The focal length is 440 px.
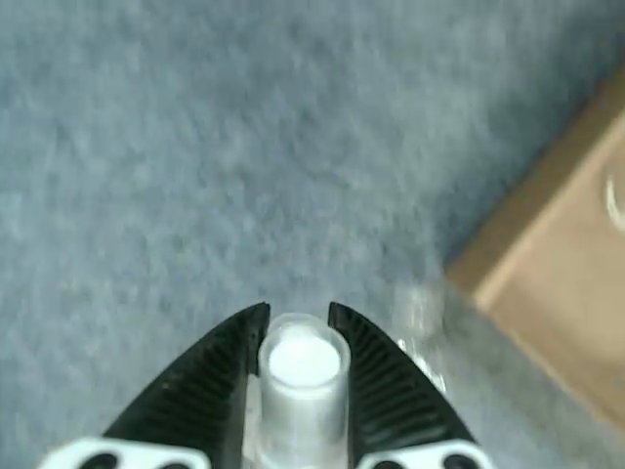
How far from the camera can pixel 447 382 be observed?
0.191m

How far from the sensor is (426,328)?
18.9 centimetres

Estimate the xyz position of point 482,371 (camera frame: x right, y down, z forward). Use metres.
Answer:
(0.068, 0.059, 0.190)

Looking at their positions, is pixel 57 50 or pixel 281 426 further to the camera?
pixel 57 50

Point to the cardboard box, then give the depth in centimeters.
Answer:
(547, 283), 18.2 centimeters

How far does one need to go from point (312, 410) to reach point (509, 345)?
12.0cm

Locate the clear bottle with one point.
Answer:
(420, 313)

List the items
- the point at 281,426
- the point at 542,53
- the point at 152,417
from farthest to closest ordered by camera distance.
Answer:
the point at 542,53 > the point at 281,426 > the point at 152,417

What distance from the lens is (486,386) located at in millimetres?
191

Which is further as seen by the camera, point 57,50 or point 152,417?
point 57,50

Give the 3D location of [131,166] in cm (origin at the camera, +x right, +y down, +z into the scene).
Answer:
(-8.0, -2.9, 18.5)

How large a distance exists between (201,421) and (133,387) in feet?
0.434

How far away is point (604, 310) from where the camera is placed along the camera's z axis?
0.183 m

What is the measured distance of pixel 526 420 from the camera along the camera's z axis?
0.629 feet

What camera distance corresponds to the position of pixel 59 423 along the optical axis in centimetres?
19.9

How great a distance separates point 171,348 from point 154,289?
0.027m

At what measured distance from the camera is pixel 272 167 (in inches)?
7.20

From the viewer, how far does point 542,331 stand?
18.5 centimetres

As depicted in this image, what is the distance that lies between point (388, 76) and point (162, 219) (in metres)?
0.110
